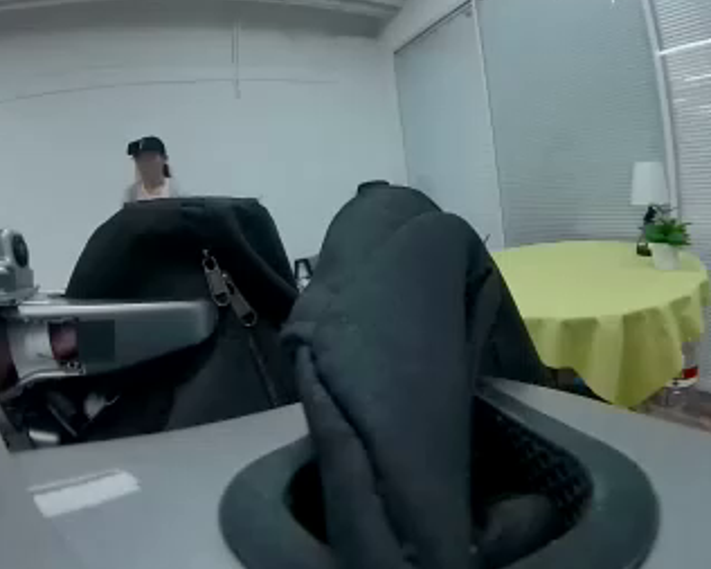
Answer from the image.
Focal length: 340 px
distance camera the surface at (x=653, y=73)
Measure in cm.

about 91.8 centimeters

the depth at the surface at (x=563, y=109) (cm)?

about 140.7 centimeters

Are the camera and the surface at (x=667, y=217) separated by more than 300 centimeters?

no

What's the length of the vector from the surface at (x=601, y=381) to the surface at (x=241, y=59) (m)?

about 3.220 meters

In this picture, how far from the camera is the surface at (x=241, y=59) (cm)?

about 251.2 centimeters

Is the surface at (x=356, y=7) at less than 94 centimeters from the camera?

no

